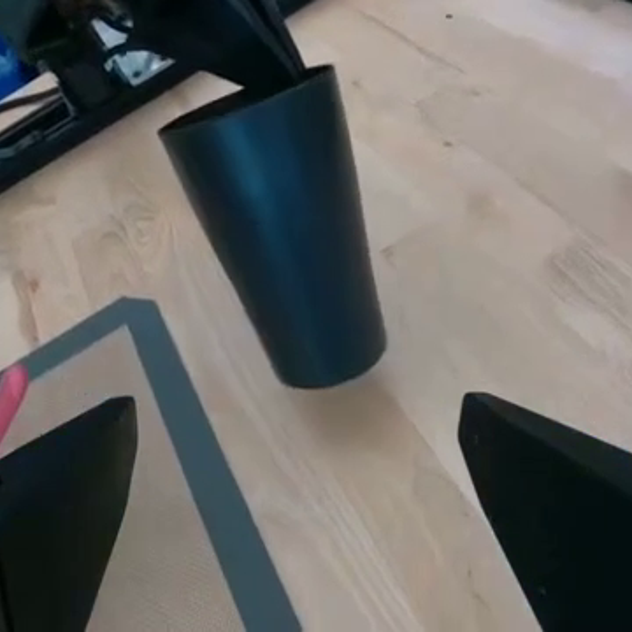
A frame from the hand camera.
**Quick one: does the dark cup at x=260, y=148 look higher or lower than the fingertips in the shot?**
Higher

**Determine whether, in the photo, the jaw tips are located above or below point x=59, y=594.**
Above

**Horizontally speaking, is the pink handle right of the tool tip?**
No

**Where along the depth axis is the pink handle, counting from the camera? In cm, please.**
25.3 centimetres

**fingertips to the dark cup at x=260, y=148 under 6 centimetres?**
No

